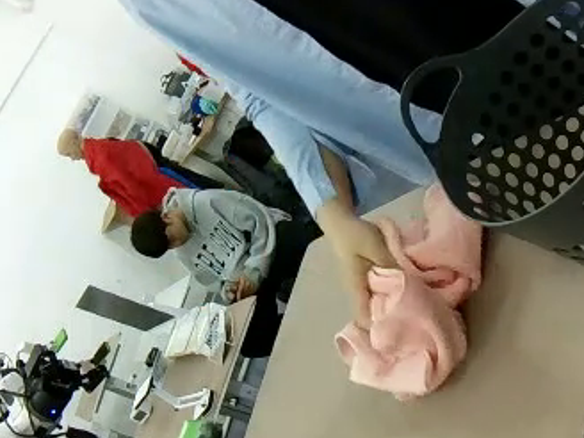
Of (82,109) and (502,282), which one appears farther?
(82,109)

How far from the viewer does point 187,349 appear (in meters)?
2.489

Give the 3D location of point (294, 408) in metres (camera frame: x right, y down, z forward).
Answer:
(0.000, 0.325, 1.077)

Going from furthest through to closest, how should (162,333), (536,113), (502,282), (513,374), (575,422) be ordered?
(162,333), (502,282), (513,374), (536,113), (575,422)

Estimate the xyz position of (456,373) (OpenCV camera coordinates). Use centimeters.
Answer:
(19.1, 18.1, 72.2)

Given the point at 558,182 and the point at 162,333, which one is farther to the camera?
the point at 162,333

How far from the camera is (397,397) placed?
812 mm

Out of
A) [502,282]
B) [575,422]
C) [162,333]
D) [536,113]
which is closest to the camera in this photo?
[575,422]

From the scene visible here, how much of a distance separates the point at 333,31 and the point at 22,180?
181.73 inches

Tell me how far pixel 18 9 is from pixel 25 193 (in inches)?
63.66

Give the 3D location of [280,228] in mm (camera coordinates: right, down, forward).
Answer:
(-55, 45, 2975)

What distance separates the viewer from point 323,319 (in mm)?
1136

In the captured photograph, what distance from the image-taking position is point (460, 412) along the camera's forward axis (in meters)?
0.681

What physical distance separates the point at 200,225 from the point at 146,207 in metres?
1.075

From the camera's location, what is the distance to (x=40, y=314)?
183.76 inches

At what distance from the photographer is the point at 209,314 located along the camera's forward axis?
2486mm

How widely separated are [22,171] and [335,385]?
4488 mm

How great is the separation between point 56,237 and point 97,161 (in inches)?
54.15

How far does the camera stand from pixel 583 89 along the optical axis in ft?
1.823

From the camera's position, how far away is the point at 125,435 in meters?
3.199

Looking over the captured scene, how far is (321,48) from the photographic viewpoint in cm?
77.5

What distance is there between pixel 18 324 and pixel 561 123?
4.705m

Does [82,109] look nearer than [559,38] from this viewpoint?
No
